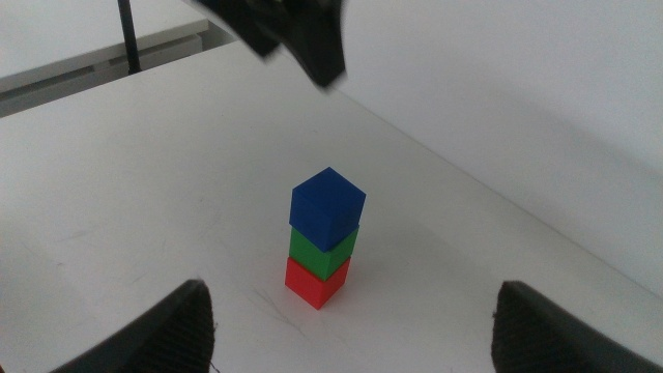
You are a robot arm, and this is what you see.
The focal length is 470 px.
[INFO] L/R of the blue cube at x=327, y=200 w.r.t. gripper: left
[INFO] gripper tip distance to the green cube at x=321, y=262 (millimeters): 356
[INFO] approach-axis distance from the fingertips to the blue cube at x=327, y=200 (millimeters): 291
